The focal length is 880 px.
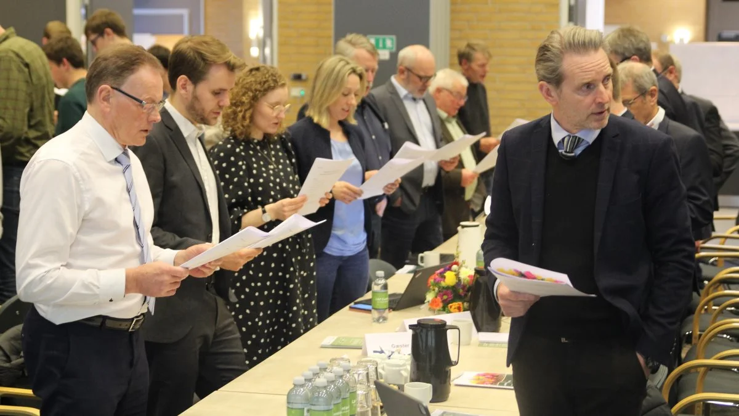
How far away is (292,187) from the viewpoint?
413 centimetres

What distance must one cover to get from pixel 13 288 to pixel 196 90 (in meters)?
2.91

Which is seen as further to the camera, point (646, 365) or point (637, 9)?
point (637, 9)

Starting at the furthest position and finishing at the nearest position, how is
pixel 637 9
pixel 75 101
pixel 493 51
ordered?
pixel 637 9 → pixel 493 51 → pixel 75 101

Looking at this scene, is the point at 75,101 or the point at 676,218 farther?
the point at 75,101

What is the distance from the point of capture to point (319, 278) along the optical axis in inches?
181

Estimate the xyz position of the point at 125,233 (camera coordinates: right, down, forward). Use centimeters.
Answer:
(-71, 8, 255)

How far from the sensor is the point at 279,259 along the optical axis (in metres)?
4.05

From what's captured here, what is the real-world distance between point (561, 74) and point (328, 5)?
845 cm

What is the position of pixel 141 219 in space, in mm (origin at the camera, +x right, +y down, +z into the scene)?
(-680, 35, 2621)

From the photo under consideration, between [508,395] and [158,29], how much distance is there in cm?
1304

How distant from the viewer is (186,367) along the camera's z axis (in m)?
3.09

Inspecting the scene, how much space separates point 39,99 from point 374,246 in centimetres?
239

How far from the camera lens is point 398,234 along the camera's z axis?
5.99 meters

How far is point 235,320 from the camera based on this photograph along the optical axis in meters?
3.96

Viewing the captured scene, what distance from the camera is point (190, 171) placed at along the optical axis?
3.11 m

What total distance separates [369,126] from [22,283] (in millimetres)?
3367

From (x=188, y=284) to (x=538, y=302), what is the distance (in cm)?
136

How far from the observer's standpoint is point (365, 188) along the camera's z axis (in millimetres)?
4402

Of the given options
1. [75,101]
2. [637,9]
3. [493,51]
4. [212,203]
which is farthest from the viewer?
[637,9]

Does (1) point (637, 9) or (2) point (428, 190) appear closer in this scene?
(2) point (428, 190)

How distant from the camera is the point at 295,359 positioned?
310 cm

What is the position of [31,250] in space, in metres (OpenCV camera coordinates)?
(-0.90, 0.11, 2.35)
